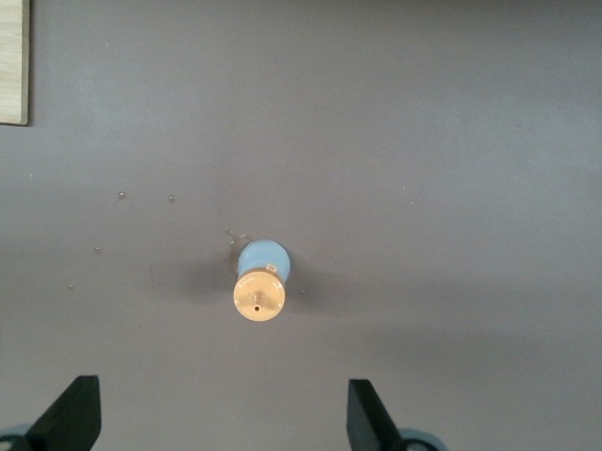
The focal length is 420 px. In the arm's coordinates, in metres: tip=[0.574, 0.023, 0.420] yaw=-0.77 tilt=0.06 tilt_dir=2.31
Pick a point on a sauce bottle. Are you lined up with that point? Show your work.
Sauce bottle: pixel (261, 283)
Spot straight below the gripper: (262, 248)
Gap right in the picture ≈ 0.003 m
Gap up in the picture ≈ -0.021 m
Picture right, in the arm's axes = (cos(yaw), sin(yaw)) = (cos(-0.77), sin(-0.77)) = (0.718, -0.696)
Picture up, in the arm's axes = (-sin(yaw), cos(yaw)) = (0.696, 0.718)
Move = gap right × picture right + gap up × picture up = 0.003 × (0.718, -0.696) + (-0.021) × (0.696, 0.718) = (-0.012, -0.017) m
Goal = tip + move = (0.574, 0.023) + (-0.012, -0.017) = (0.562, 0.006) m
Distance to move = √((-0.012)² + (-0.017)²) = 0.021 m
Lined up (within 0.02 m)? 0.021 ≥ 0.02, so no
